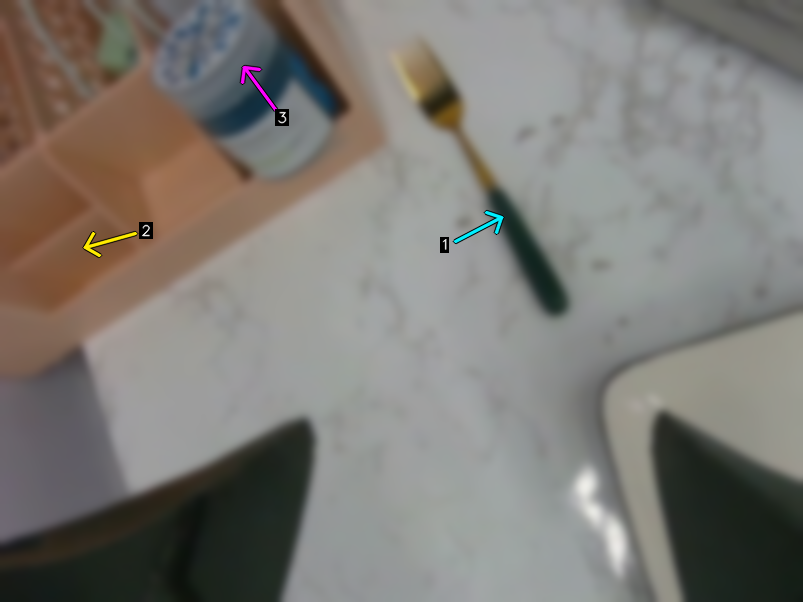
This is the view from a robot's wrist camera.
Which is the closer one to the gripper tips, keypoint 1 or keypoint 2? keypoint 1
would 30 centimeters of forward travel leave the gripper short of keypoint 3 nope
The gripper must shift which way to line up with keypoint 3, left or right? left
